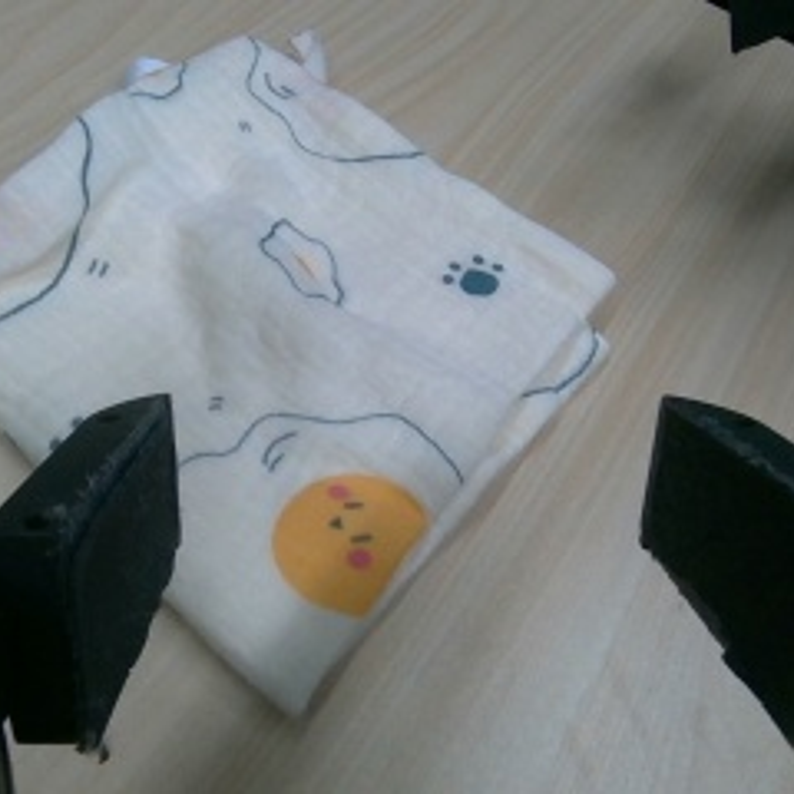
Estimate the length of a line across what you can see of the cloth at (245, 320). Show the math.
True size ~ 14.4 cm
Edges: (45, 149), (467, 510)
Size in pixels = sqrt((467 - 45)**2 + (510 - 149)**2) = 555 px
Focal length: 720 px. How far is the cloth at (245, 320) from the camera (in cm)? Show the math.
Distance from the camera = focal length * true size / size in pixels = 720 * 14.4 / 555 = 18.7 cm
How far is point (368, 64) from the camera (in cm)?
27.9
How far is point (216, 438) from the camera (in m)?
0.172
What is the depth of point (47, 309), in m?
0.177
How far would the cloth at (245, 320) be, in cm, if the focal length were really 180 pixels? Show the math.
Distance from the camera = focal length * true size / size in pixels = 180 * 14.4 / 555 = 4.7 cm
